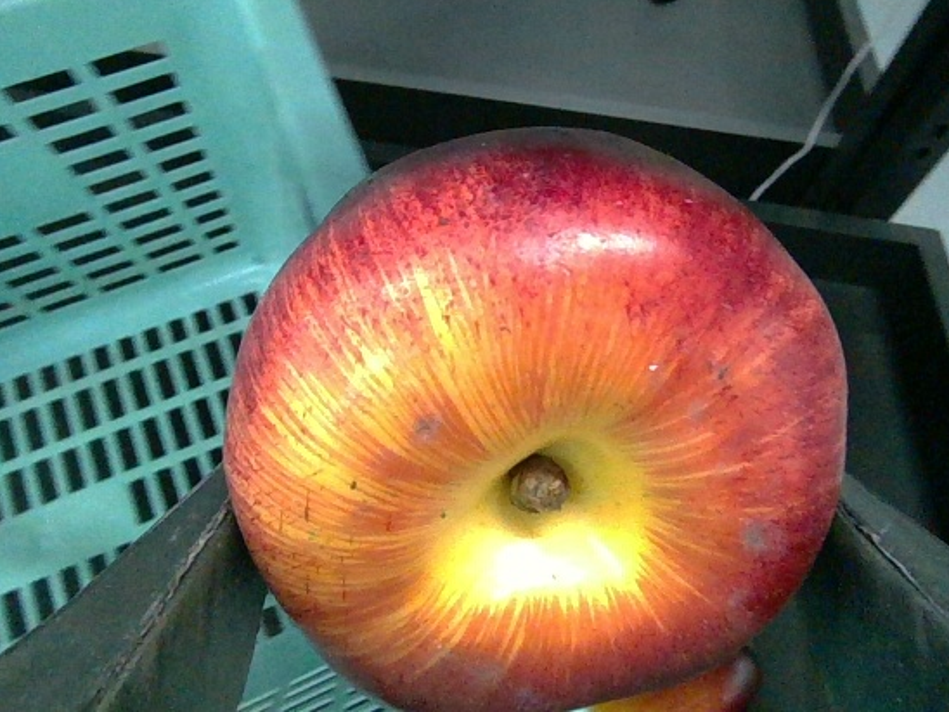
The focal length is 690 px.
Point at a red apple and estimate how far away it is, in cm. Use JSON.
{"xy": [539, 420], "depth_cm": 6.7}
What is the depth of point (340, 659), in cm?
7.4
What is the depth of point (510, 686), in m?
0.072
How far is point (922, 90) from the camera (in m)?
0.589
